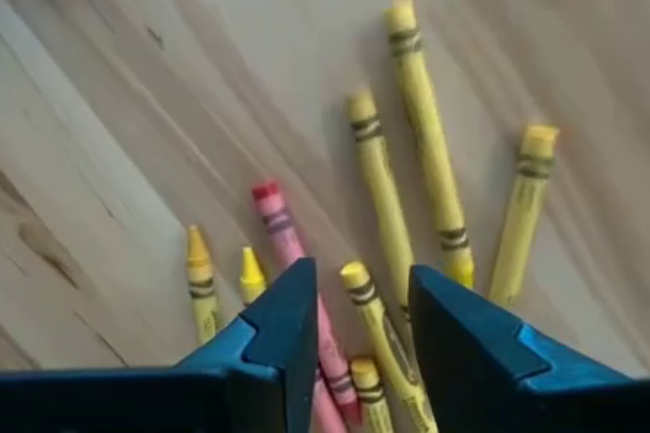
From the camera's viewpoint, would 'go left of the yellow crayon at (535,151)' be a good hint for finding the pink crayon at (268,195)? Yes
To slide the yellow crayon at (535,151) away from the centre of the photo, which side of it should you push on, left or right? Left
